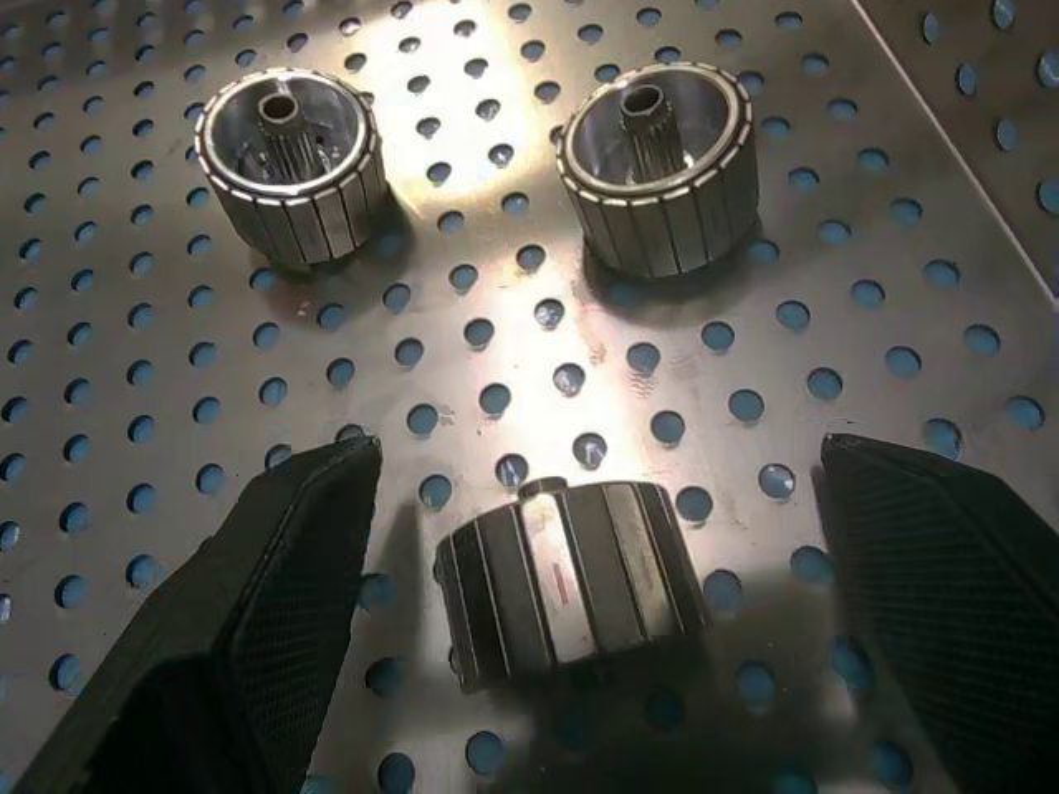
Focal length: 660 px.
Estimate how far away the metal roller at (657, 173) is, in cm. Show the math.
Physical span ≈ 3.7 cm
Endpoints: (648, 67), (667, 274)
Apparent span = sqrt((667 - 648)^2 + (274 - 67)^2) = 208 px
Depth = focal length * physical span / apparent span = 660 * 3.7 / 208 = 11.7 cm
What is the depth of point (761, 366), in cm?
11.6
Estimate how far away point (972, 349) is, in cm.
11.0
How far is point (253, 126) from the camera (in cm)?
12.8
